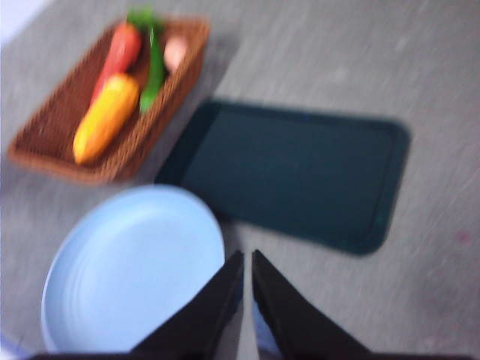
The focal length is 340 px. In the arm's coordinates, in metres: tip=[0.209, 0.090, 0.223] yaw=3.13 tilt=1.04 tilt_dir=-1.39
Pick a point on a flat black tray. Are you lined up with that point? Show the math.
Flat black tray: at (293, 173)
Where the gripper would land if it went straight down: (322, 355)
Error right in the picture ≈ -0.006 m
Error up in the picture ≈ 0.178 m
Picture right, in the arm's axes = (cos(yaw), sin(yaw)) = (cos(3.13), sin(3.13)) = (-1.000, 0.012)
Picture up, in the arm's axes = (-sin(yaw), cos(yaw)) = (-0.012, -1.000)
Move = error right * picture right + error up * picture up = -0.006 * (-1.000, 0.012) + 0.178 * (-0.012, -1.000) = (0.004, -0.178) m
New position = tip + move = (0.209, 0.090) + (0.004, -0.178) = (0.213, -0.088) m
Distance to move = sqrt(0.004^2 + (-0.178)^2) = 0.178 m
Lined up (within 0.02 m)? 0.178 >= 0.02, so no
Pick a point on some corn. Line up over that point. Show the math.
Corn: at (106, 117)
Where the gripper would land if it went straight down: (322, 355)
Error right in the picture ≈ -0.241 m
Error up in the picture ≈ 0.286 m
Picture right, in the arm's axes = (cos(yaw), sin(yaw)) = (cos(3.13), sin(3.13)) = (-1.000, 0.012)
Picture up, in the arm's axes = (-sin(yaw), cos(yaw)) = (-0.012, -1.000)
Move = error right * picture right + error up * picture up = -0.241 * (-1.000, 0.012) + 0.286 * (-0.012, -1.000) = (0.238, -0.289) m
New position = tip + move = (0.209, 0.090) + (0.238, -0.289) = (0.447, -0.199) m
Distance to move = sqrt(0.238^2 + (-0.289)^2) = 0.374 m
Lined up already (within 0.02 m)? 0.374 >= 0.02, so no
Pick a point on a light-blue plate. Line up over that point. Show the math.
Light-blue plate: at (132, 266)
Where the gripper would land if it went straight down: (322, 355)
Error right in the picture ≈ -0.191 m
Error up in the picture ≈ 0.093 m
Picture right, in the arm's axes = (cos(yaw), sin(yaw)) = (cos(3.13), sin(3.13)) = (-1.000, 0.012)
Picture up, in the arm's axes = (-sin(yaw), cos(yaw)) = (-0.012, -1.000)
Move = error right * picture right + error up * picture up = -0.191 * (-1.000, 0.012) + 0.093 * (-0.012, -1.000) = (0.190, -0.095) m
New position = tip + move = (0.209, 0.090) + (0.190, -0.095) = (0.399, -0.005) m
Distance to move = sqrt(0.190^2 + (-0.095)^2) = 0.212 m
Lined up already (within 0.02 m)? 0.212 >= 0.02, so no
